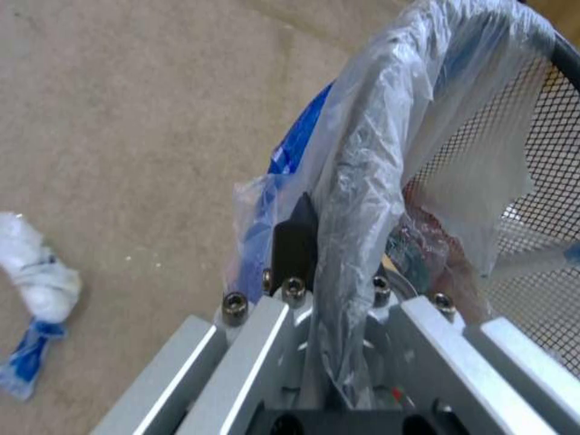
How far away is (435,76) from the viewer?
0.396 ft

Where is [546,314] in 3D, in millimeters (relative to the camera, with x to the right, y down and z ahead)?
(160, 47, 184)

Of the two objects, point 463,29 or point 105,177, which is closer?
point 463,29

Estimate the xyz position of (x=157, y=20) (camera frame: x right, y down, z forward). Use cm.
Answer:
(-31.1, -34.0, 68.9)

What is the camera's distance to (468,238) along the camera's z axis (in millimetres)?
201

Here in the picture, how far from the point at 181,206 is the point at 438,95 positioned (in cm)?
48.0

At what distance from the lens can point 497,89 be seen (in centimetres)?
14.2

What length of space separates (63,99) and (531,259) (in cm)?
69.8

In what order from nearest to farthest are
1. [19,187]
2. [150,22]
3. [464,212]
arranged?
1. [464,212]
2. [19,187]
3. [150,22]

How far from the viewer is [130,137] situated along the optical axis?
21.93 inches

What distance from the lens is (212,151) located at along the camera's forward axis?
601mm

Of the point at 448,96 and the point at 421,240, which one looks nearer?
the point at 448,96

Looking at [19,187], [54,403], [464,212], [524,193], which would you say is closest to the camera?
[524,193]

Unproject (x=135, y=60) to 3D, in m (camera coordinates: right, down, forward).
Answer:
(-0.331, -0.245, 0.626)

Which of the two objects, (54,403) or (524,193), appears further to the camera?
(54,403)

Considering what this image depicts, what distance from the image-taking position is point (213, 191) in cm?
56.7

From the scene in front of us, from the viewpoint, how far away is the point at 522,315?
193 mm

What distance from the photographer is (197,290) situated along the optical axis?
489mm

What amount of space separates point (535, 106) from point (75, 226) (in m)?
0.569

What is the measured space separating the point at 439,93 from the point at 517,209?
0.091 m

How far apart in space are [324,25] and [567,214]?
840 mm

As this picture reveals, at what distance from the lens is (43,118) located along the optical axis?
0.518 meters

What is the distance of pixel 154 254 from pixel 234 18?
526mm
